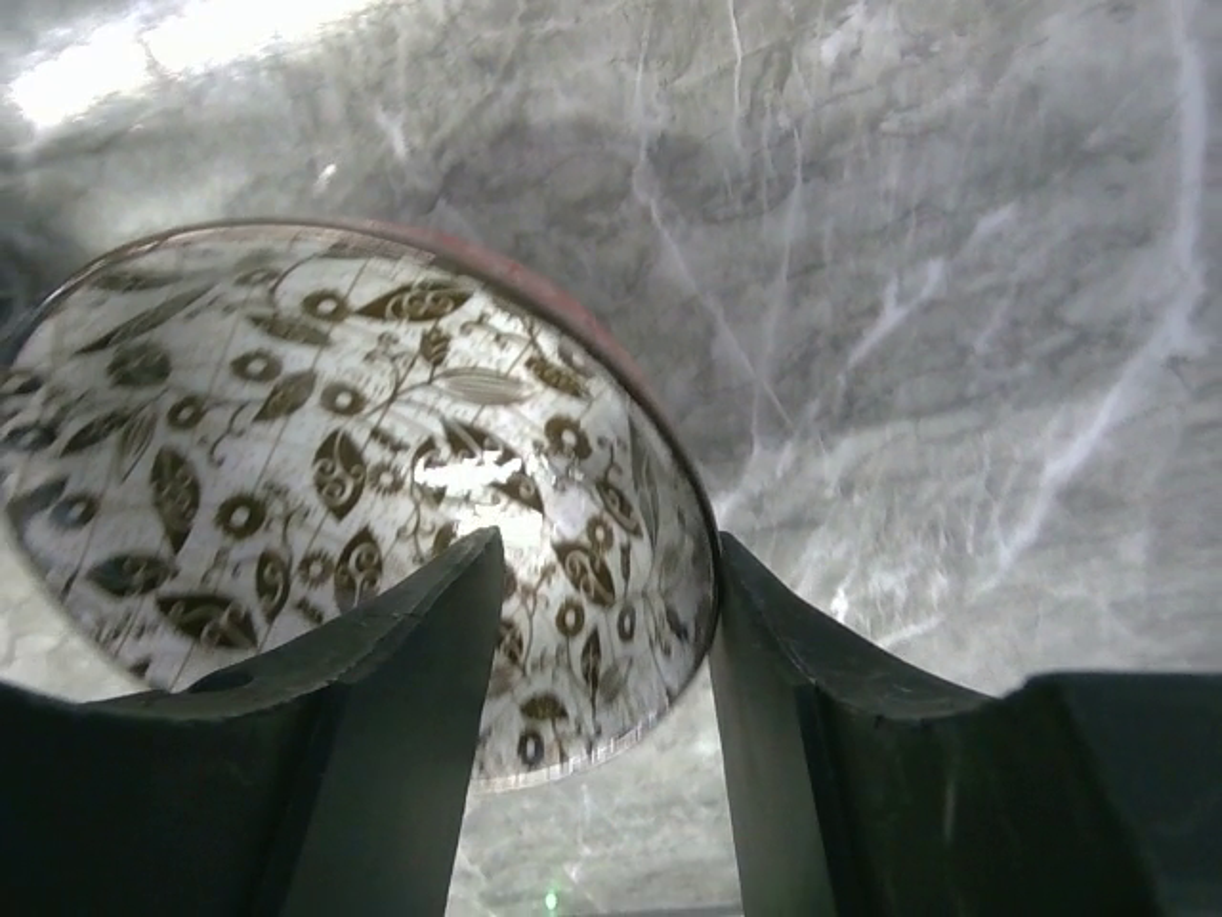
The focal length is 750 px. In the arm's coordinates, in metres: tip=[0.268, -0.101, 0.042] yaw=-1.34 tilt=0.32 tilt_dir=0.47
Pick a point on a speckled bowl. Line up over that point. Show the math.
Speckled bowl: at (260, 415)
Spot straight below the gripper: (600, 538)
Offset right in the picture ≈ -0.069 m
Offset up in the picture ≈ 0.022 m
Picture right, in the arm's axes = (cos(yaw), sin(yaw)) = (cos(-1.34), sin(-1.34)) = (0.229, -0.973)
Picture up, in the arm's axes = (-sin(yaw), cos(yaw)) = (0.973, 0.229)
Move = offset right · picture right + offset up · picture up = -0.069 · (0.229, -0.973) + 0.022 · (0.973, 0.229) = (0.006, 0.072) m
New position = tip + move = (0.268, -0.101) + (0.006, 0.072) = (0.274, -0.029) m
Distance to move = √(0.006² + 0.072²) = 0.072 m
Lined up before moving (within 0.02 m)? 0.072 ≥ 0.02, so no
